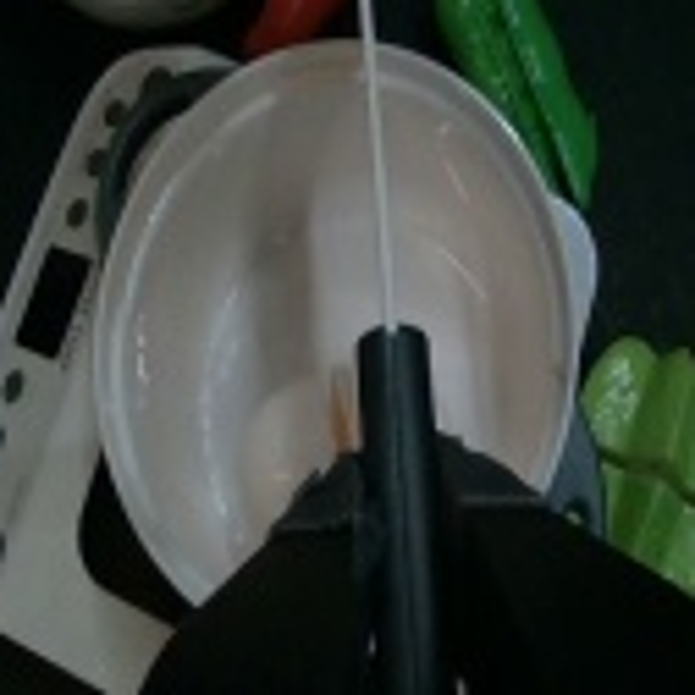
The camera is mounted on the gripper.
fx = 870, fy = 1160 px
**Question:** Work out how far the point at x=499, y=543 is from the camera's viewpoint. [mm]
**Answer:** 104

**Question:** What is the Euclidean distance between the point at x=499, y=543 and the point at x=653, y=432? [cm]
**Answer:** 15.6

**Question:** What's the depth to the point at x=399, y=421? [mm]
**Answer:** 126

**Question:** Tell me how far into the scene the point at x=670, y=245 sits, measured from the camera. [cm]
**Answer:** 29.0

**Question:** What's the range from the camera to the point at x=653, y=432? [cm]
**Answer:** 24.4

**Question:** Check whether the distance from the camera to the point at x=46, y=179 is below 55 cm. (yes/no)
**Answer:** Yes.

